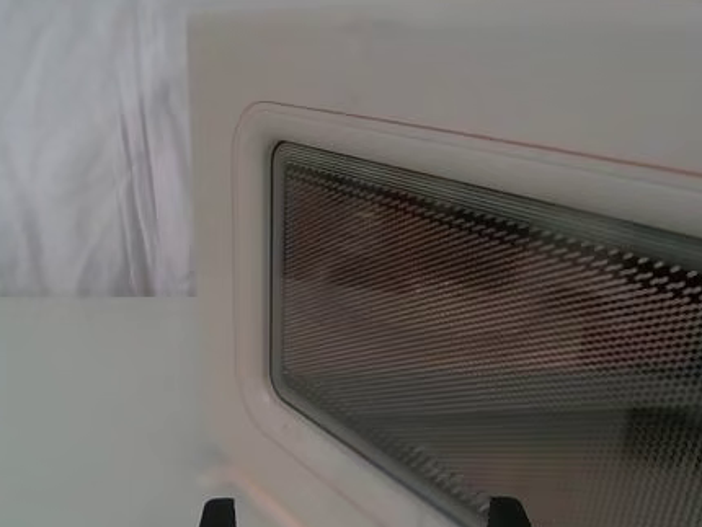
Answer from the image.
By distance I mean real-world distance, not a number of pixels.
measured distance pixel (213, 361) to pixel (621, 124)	0.252 metres.
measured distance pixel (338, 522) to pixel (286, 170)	0.162 metres.
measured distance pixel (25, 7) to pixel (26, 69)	0.055 metres.
